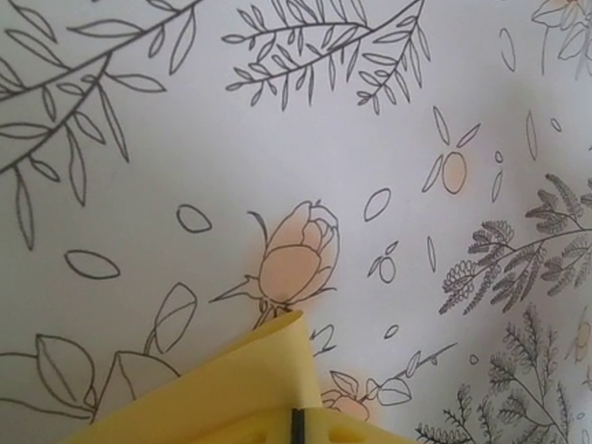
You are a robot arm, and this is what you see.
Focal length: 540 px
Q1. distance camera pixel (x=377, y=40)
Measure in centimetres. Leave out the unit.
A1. 9.7

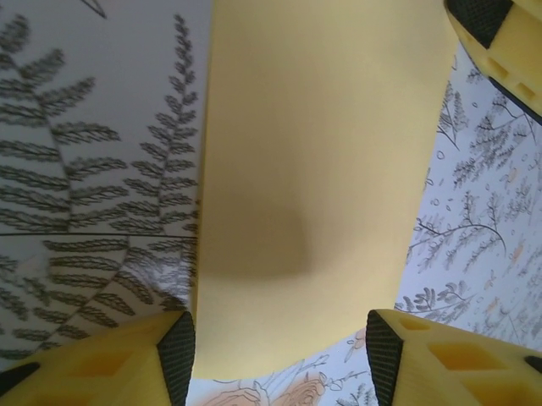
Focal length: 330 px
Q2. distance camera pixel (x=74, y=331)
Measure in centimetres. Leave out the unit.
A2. 7.7

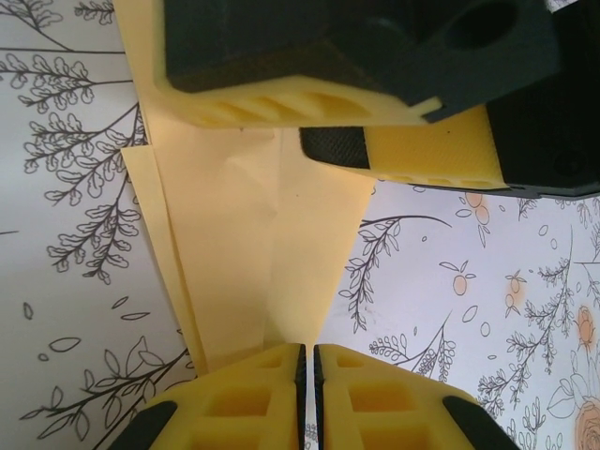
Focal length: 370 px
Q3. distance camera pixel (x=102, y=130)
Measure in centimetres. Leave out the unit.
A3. 8.6

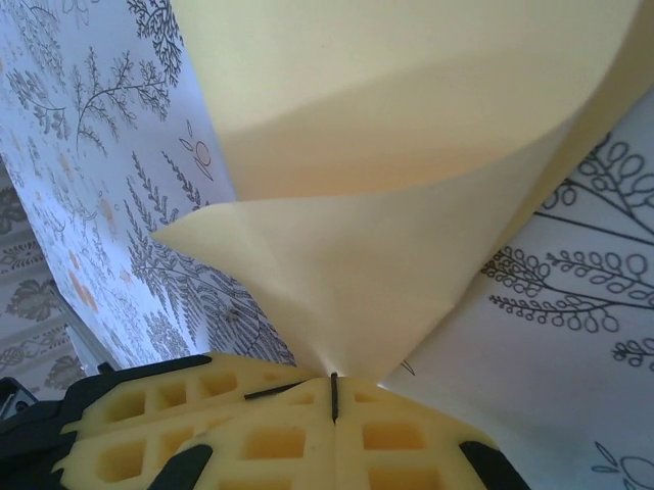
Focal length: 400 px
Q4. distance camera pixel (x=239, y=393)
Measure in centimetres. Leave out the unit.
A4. 10.8

